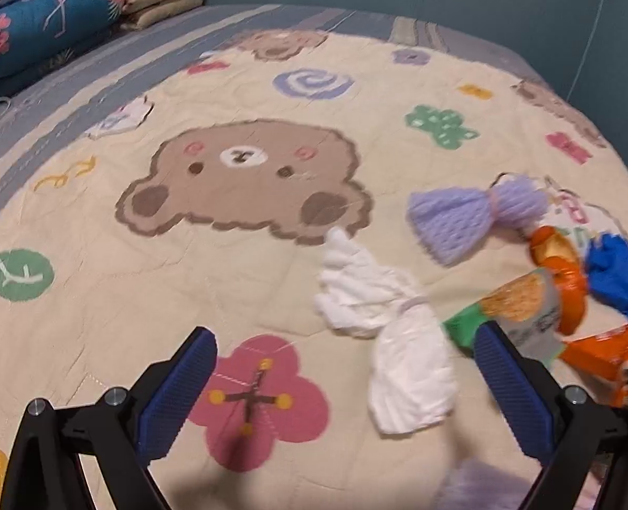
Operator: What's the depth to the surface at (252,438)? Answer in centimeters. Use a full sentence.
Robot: Measured from the camera, the surface at (252,438) is 14.5 cm away.
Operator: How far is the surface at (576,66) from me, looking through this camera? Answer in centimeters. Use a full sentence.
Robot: Seen from the camera, the surface at (576,66) lies at a depth of 99.0 cm.
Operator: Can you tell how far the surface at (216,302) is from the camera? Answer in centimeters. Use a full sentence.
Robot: From the lens, the surface at (216,302) is about 20.5 cm away.
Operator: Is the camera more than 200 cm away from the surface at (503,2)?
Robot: No.
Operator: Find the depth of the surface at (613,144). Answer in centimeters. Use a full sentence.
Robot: The distance between the camera and the surface at (613,144) comes out to 76.9 cm.
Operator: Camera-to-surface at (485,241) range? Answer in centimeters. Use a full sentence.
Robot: The surface at (485,241) has a depth from the camera of 24.4 cm.
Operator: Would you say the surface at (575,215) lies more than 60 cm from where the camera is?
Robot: No.
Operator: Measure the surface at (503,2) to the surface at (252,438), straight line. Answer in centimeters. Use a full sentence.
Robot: The distance separating the surface at (503,2) and the surface at (252,438) is roughly 173.5 cm.
